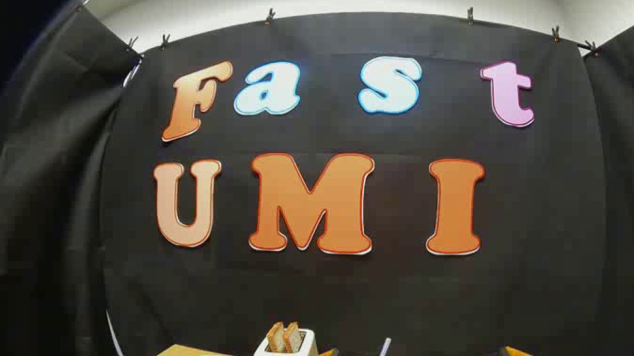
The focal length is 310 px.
point (292, 211) depth from viewpoint (centimeters): 83.4
measured depth of point (362, 133) (centimeters): 84.6
camera depth of point (246, 172) (centimeters): 90.8
depth to point (616, 77) (centimeters): 62.8
deeper object, point (180, 113) vs point (404, 244): point (180, 113)
depth to point (619, 138) (centimeters): 61.8
